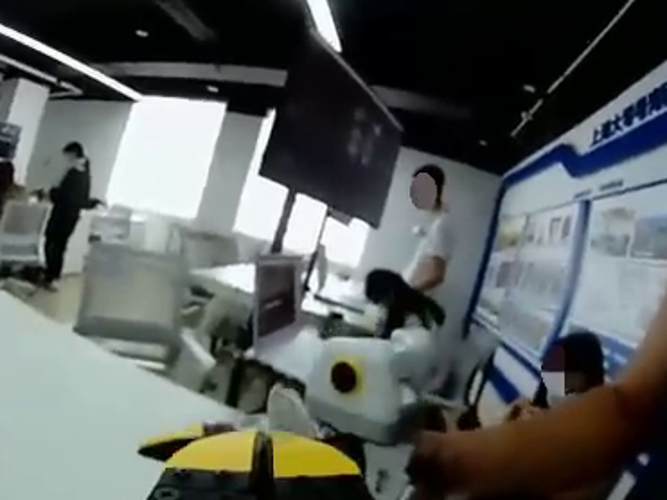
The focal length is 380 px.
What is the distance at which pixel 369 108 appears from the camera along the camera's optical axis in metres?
0.99

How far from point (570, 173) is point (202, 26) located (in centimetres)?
339.6

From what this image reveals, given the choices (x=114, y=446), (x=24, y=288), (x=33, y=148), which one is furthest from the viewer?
(x=33, y=148)

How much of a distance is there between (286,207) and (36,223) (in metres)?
2.58

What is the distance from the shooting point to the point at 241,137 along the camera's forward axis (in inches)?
191.66

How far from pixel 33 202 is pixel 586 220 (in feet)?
12.68

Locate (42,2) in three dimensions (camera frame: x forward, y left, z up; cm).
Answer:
(227.8, 267.2, 248.5)

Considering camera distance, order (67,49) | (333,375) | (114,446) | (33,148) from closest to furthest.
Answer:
(333,375), (114,446), (67,49), (33,148)

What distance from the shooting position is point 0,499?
0.27 metres

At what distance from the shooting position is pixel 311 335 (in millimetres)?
1175

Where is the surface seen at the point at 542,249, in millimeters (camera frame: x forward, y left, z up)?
(2610, -1614, 11)

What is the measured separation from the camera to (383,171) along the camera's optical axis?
1.18 metres

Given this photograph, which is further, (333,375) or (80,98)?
(80,98)

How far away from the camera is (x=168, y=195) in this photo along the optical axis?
485.9 cm

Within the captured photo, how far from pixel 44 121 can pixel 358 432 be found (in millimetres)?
7123

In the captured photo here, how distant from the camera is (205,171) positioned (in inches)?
191.09

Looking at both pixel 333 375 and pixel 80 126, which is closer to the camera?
pixel 333 375

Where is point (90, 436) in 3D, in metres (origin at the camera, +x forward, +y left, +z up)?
(0.496, 0.400, -0.324)

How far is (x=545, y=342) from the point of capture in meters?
2.10

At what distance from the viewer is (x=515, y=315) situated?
274.4 cm

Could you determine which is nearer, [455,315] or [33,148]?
[455,315]

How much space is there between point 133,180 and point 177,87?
149.9cm

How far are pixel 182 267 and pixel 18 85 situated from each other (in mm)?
5310
